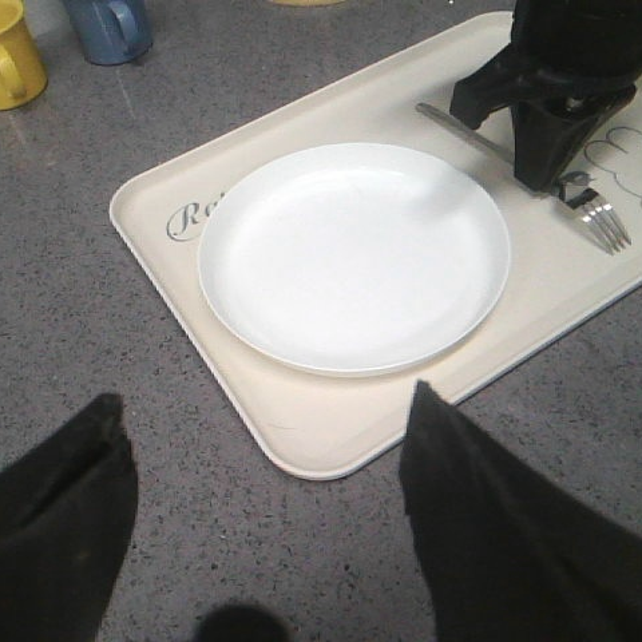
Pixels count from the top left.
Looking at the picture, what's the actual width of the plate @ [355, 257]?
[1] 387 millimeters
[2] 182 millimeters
2
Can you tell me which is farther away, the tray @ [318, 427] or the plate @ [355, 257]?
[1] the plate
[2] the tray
1
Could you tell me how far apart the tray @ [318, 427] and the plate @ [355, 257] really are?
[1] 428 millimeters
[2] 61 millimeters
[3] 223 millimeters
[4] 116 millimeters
4
